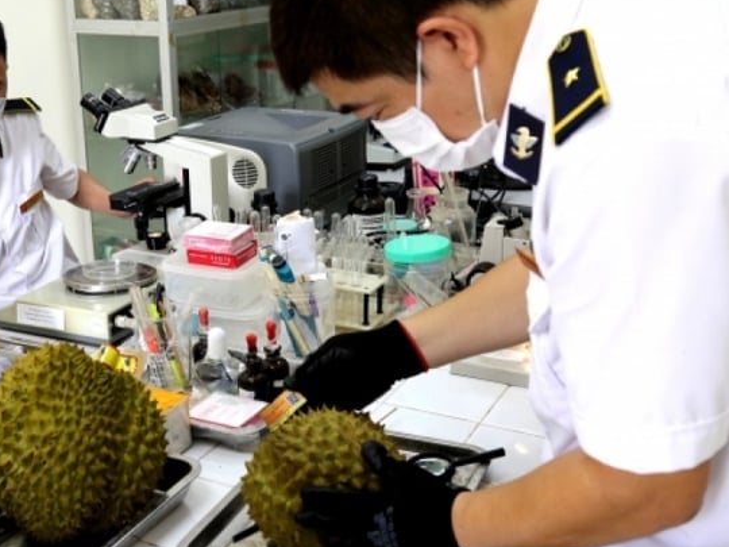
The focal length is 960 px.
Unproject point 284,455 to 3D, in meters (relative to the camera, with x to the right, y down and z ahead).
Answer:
(-0.10, 0.22, 1.18)

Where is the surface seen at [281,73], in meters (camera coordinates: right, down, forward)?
(-0.09, -0.22, 1.07)

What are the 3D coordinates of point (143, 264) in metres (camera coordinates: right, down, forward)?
(-0.49, -0.02, 2.09)

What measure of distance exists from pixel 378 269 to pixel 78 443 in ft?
3.22

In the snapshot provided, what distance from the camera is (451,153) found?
113 centimetres

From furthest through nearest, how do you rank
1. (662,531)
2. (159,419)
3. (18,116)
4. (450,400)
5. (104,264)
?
(18,116) → (104,264) → (450,400) → (159,419) → (662,531)

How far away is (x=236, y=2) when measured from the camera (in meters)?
3.62

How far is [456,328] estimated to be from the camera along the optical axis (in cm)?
148

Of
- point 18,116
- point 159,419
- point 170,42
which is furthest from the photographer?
point 170,42

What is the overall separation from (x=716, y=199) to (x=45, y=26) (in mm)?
2997

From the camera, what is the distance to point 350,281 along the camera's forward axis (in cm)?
196

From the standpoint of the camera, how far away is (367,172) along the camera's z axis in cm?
289

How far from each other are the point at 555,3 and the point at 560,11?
0.01 meters

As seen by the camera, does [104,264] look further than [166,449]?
Yes

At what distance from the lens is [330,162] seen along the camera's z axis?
2515mm

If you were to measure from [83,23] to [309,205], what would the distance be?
1427 mm

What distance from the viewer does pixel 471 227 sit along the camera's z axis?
2417 mm

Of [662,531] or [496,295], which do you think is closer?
[662,531]

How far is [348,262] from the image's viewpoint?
6.65ft

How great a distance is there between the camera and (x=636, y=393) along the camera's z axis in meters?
0.84

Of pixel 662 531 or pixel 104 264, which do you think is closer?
pixel 662 531

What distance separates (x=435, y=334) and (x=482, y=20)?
2.05 ft

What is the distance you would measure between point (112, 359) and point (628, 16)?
934mm
